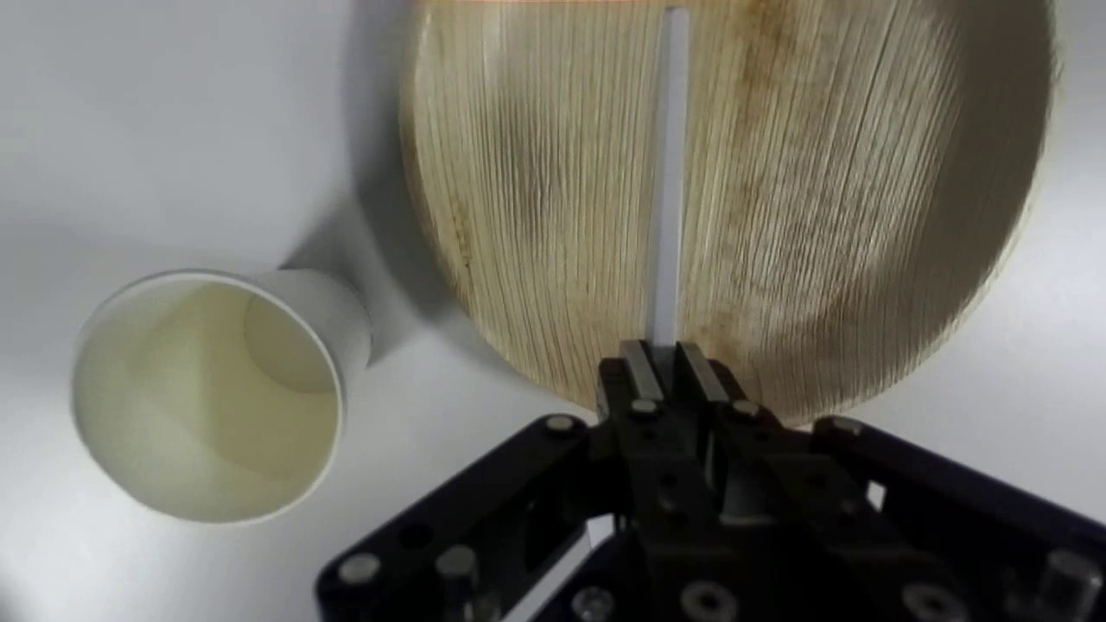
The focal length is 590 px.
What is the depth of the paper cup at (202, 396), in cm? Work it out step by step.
True size ≈ 9.9 cm
Edge pixels: (70, 396), (343, 396)
Apparent size = 343 - 70 = 273 px
Distance = focal length × true size / apparent size = 590 × 9.9 / 273 = 21.4 cm
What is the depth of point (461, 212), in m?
0.23
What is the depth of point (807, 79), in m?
0.24
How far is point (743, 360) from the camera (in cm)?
25.7
